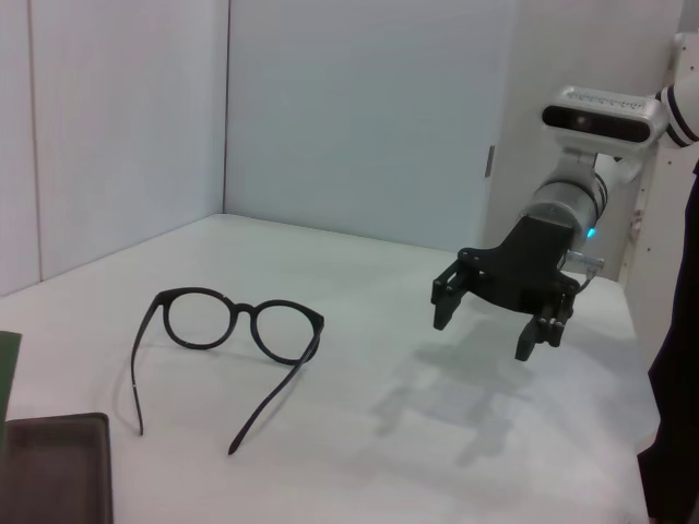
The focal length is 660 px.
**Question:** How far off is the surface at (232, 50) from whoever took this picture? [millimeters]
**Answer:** 953 mm

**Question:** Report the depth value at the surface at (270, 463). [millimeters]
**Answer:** 426 mm

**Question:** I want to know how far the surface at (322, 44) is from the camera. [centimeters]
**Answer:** 91.5 cm

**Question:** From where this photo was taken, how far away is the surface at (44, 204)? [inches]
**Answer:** 25.7 in

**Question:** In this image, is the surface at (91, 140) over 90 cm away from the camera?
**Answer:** no

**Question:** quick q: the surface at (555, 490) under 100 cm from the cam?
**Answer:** yes

